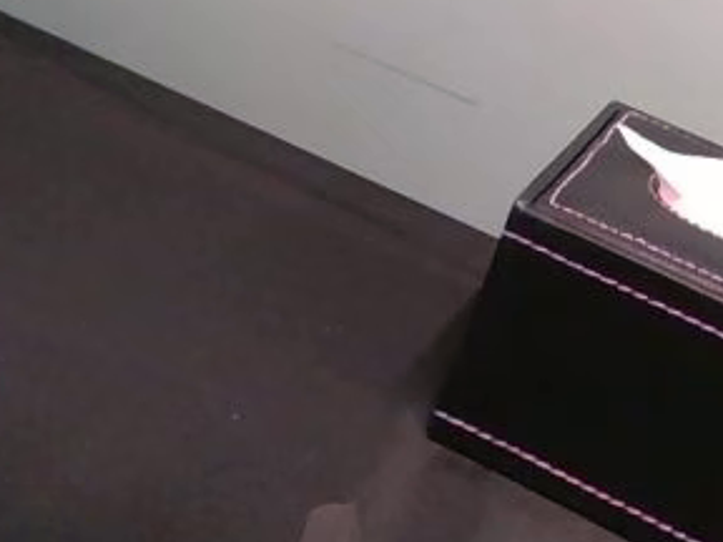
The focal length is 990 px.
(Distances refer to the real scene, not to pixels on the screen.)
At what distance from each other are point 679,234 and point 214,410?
6.25 inches

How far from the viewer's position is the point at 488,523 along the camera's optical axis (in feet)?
1.04

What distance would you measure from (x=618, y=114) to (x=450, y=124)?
0.36 m

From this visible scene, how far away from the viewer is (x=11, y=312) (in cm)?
34.8

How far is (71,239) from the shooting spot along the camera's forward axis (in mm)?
390

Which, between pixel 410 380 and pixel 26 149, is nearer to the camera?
pixel 410 380

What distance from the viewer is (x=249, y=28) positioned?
78.5cm

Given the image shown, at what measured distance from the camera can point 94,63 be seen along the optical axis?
514 millimetres

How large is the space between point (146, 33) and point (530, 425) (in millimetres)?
611

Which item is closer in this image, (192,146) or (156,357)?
(156,357)

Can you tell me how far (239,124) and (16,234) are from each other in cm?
14.6

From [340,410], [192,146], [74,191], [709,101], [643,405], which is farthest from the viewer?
[709,101]

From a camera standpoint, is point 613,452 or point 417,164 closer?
point 613,452

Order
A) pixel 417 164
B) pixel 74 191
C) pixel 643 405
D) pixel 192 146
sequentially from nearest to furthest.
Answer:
pixel 643 405 < pixel 74 191 < pixel 192 146 < pixel 417 164

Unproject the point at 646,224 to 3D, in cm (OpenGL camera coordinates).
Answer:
(8.9, 1.4, -30.1)

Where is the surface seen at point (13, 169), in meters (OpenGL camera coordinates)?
(-0.139, 0.042, -0.419)

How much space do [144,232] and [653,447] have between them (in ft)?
0.70

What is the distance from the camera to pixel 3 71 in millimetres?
484

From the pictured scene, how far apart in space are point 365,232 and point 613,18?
0.31 m

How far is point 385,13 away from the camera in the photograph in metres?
0.73

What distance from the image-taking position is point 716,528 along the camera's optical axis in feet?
1.00

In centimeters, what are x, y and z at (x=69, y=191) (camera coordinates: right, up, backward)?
(-11.6, 3.2, -41.5)

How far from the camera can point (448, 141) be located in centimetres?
74.7
